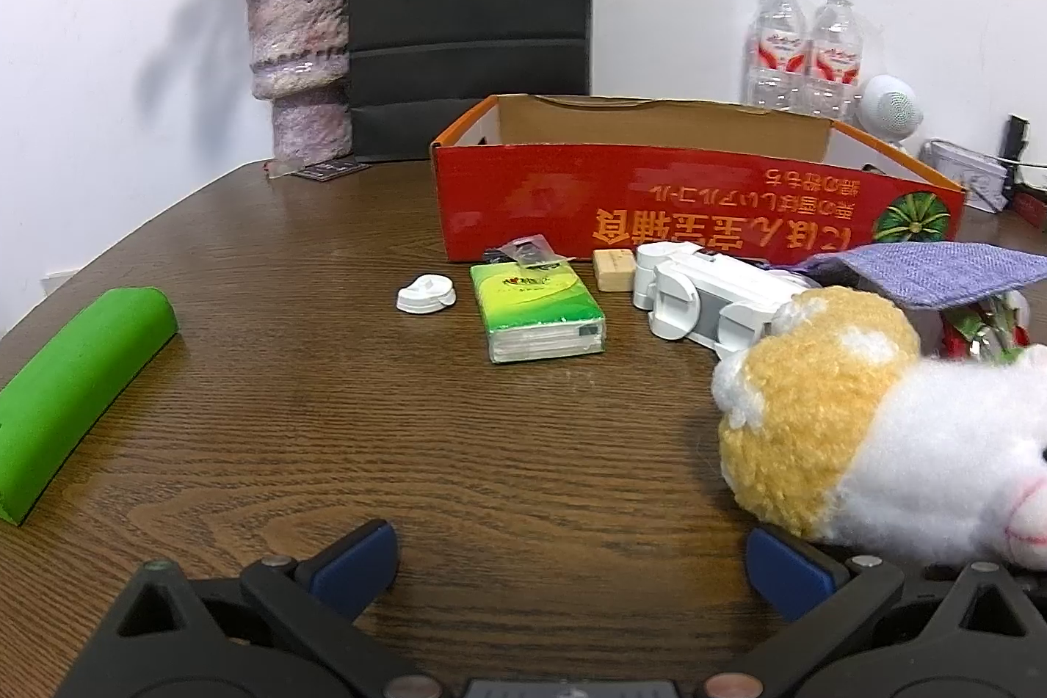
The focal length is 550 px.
Is the breadth of the green tissue pack @ (539, 310) smaller than 0.02 meters? True or false?
false
i need the depth for the purple cloth @ (914, 274)
In metres, please.
0.192 meters
Checking: how far is the green tissue pack @ (539, 310) from the red cardboard box @ (592, 175)? In metres, please.
0.094 meters
